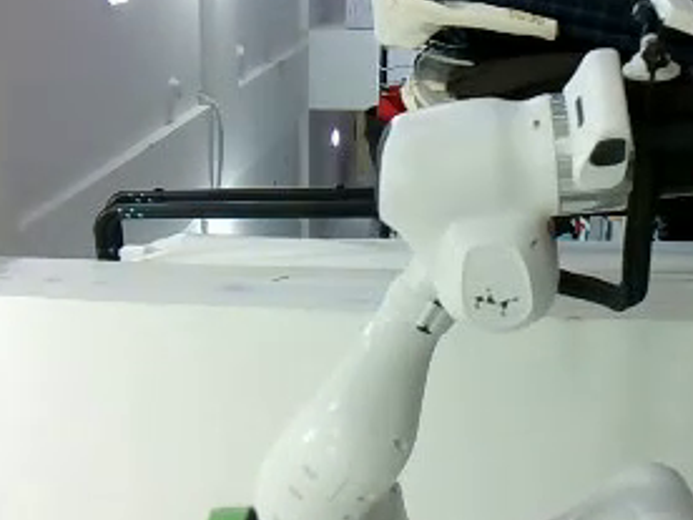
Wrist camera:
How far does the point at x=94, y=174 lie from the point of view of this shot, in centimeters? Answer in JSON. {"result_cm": 303}
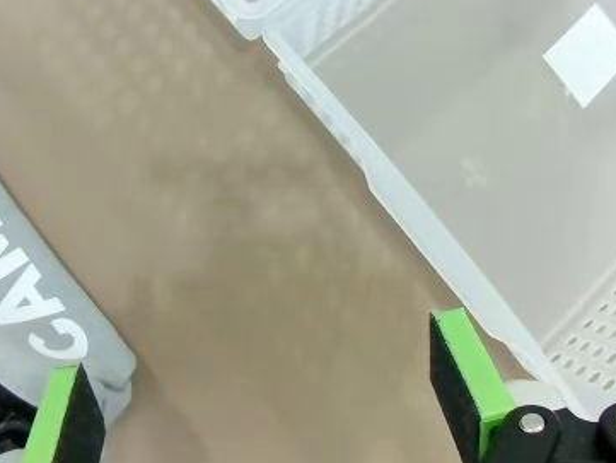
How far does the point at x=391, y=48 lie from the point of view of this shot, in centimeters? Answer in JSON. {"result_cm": 29}
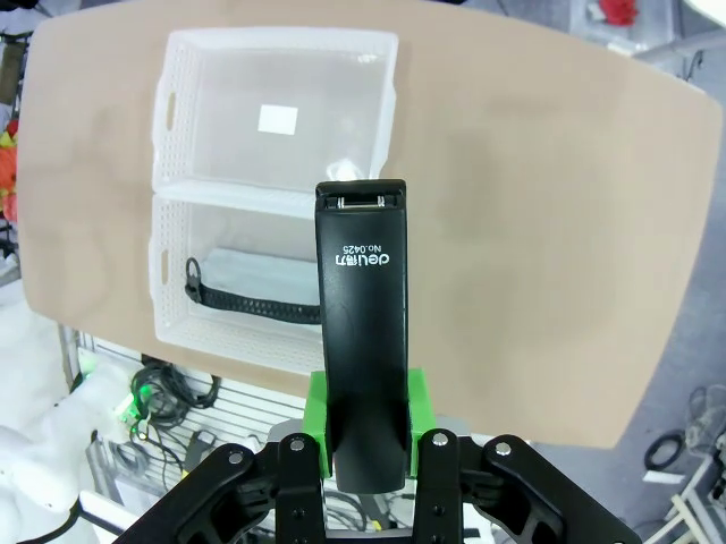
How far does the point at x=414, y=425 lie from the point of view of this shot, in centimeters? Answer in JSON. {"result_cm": 12}
